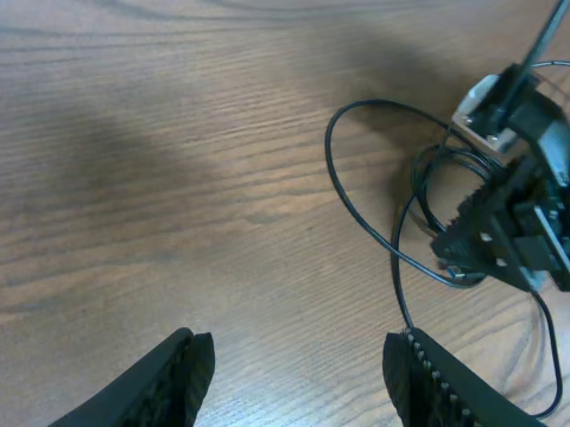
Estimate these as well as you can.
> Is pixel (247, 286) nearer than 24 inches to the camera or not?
Yes.
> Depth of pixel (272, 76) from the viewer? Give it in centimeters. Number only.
38
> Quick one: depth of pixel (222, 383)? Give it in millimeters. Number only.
279
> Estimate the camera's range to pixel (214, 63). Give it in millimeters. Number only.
366
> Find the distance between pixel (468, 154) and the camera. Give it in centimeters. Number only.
41
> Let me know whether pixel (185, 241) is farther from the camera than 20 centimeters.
Yes.
